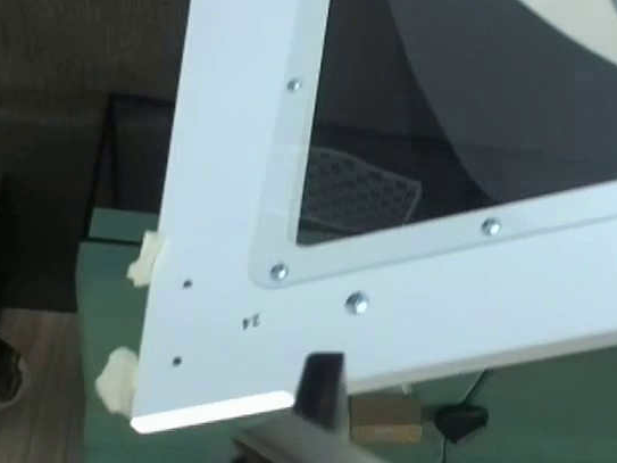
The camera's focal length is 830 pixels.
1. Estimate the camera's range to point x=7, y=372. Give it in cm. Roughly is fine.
about 175cm
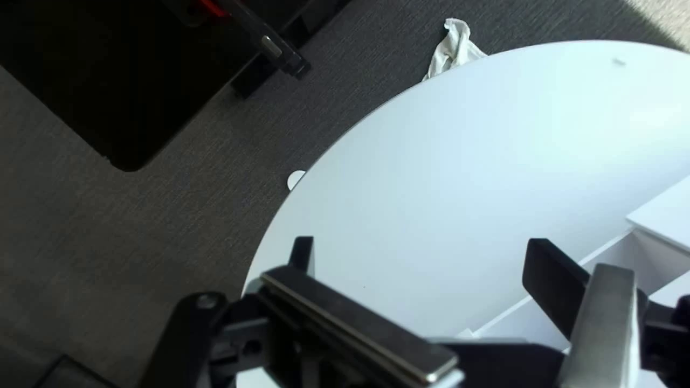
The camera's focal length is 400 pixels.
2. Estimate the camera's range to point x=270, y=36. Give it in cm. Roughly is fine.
about 30cm
